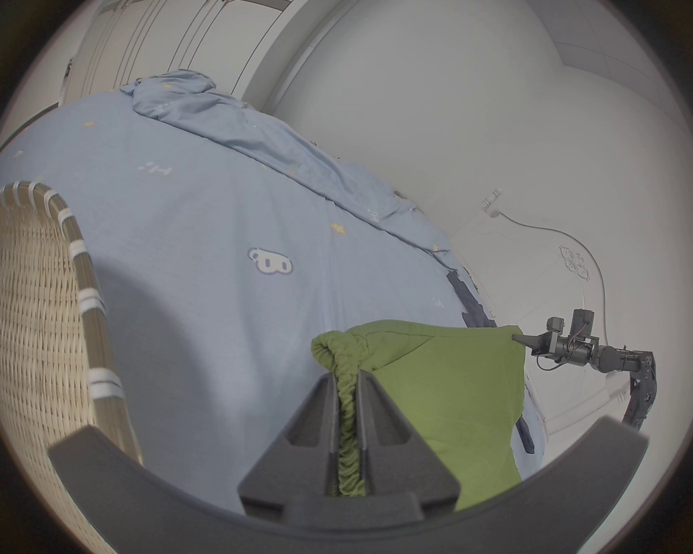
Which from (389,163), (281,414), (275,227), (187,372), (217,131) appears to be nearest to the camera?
(187,372)

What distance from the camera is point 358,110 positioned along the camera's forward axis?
1036mm

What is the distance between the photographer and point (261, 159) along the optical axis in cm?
34.5

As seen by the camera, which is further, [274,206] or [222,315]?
[274,206]

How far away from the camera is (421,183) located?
1.508 m

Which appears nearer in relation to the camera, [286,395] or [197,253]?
[286,395]

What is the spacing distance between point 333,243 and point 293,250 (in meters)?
0.091

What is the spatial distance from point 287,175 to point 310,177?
61mm

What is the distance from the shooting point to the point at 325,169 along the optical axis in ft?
1.467

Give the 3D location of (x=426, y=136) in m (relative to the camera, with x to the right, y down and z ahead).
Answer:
(0.634, -1.111, 1.186)

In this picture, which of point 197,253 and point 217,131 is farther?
point 217,131

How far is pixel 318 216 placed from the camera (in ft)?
1.120

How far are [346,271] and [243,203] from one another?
0.181 m

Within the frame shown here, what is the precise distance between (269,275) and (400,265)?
0.329 m

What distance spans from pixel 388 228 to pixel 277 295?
1.407 feet

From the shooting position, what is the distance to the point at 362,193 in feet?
1.625

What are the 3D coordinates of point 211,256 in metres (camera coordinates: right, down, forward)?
(-0.132, -0.020, 0.159)

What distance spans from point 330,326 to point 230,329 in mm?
101

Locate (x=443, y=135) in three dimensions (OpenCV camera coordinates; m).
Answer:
(0.787, -1.142, 1.179)

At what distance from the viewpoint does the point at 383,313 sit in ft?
0.898

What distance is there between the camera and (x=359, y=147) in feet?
4.053

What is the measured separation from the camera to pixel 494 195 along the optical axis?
104.5 cm

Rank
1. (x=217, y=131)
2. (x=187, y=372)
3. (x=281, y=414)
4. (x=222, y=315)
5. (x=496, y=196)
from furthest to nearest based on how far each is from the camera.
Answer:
(x=496, y=196), (x=217, y=131), (x=222, y=315), (x=281, y=414), (x=187, y=372)
